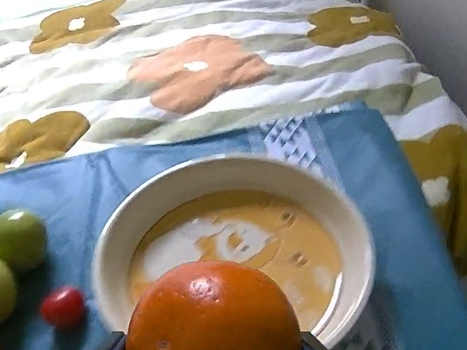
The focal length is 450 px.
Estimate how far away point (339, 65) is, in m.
0.824
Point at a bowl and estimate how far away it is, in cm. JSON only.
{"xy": [346, 226], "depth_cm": 32.7}
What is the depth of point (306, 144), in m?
0.421
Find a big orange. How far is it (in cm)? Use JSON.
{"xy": [214, 349], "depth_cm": 11.2}
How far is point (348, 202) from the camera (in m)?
0.327
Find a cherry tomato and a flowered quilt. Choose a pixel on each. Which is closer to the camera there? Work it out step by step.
Cherry tomato: pixel (62, 307), depth ≈ 31.0 cm
Flowered quilt: pixel (142, 65), depth ≈ 91.4 cm
Comparison: 31.0 < 91.4
Answer: cherry tomato
